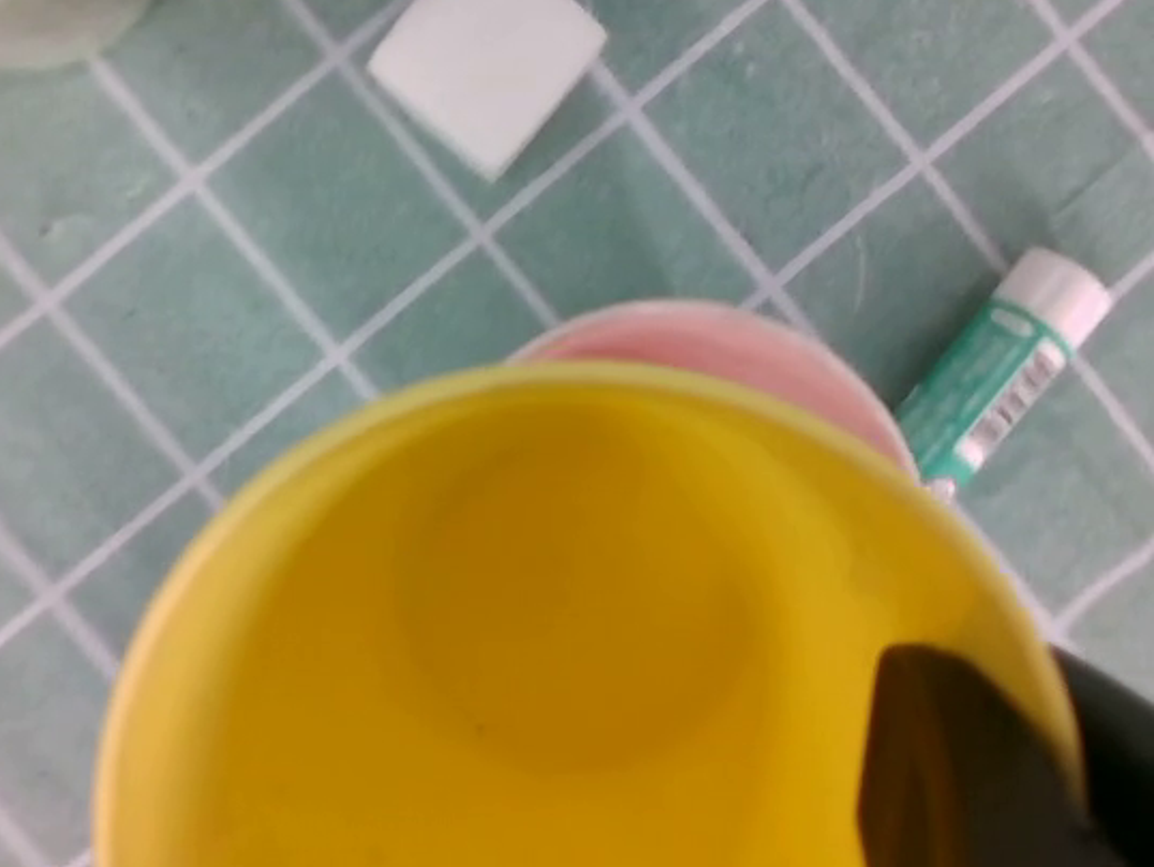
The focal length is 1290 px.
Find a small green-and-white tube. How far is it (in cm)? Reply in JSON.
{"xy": [994, 376], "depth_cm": 27.8}
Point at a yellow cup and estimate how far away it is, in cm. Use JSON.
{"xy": [554, 649], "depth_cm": 16.9}
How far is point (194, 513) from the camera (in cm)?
28.9
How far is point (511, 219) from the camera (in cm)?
29.0
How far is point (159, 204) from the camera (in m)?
0.287
